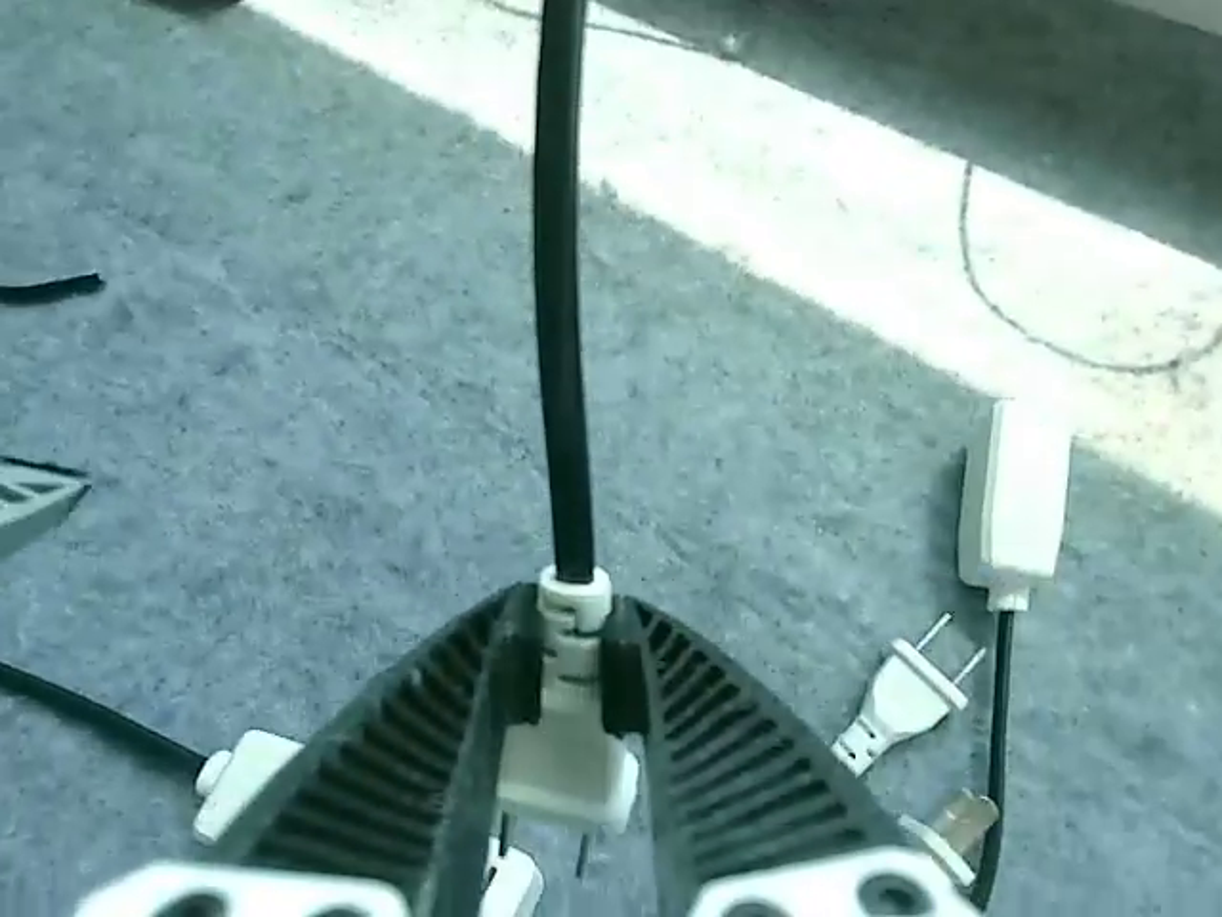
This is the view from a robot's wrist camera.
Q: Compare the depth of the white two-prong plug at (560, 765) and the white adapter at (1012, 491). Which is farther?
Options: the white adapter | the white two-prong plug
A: the white adapter
